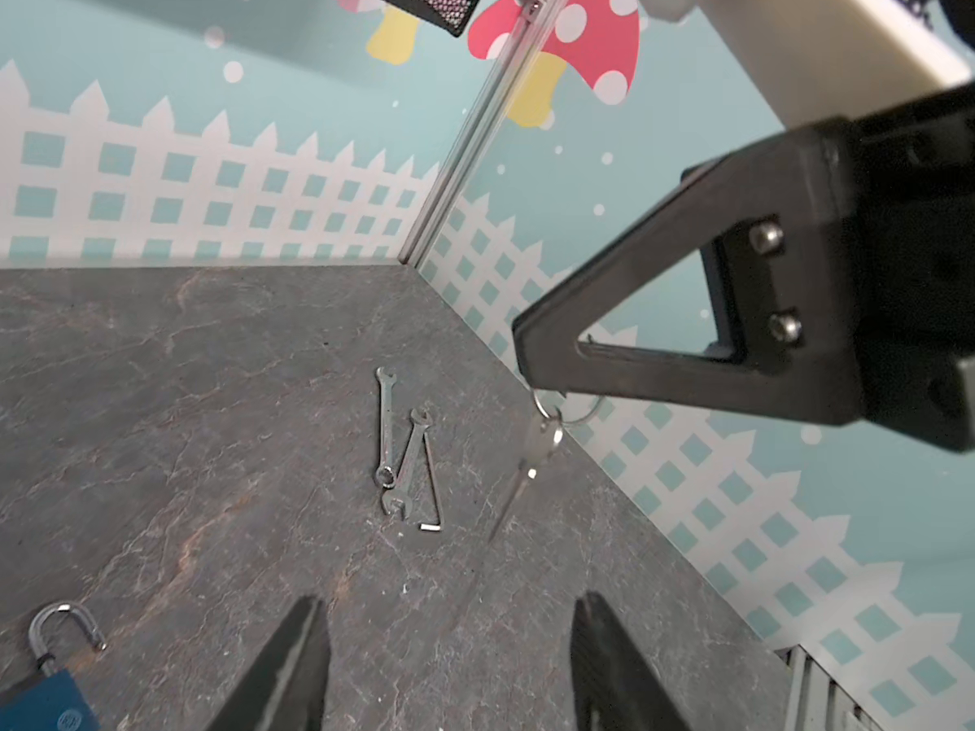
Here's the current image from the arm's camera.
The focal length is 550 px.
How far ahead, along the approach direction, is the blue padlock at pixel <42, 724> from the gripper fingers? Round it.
4 in.
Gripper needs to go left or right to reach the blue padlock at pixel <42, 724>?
Left.
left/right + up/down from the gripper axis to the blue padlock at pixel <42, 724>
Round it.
Left: 8 in / down: 8 in.
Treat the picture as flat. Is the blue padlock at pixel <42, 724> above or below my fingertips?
Below.
